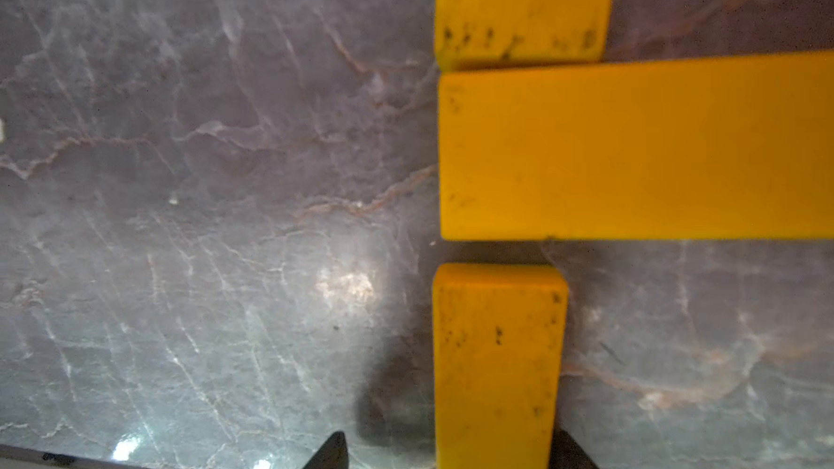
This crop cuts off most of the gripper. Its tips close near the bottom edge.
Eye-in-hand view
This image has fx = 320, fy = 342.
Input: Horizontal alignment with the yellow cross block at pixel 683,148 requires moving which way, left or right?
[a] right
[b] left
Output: [a] right
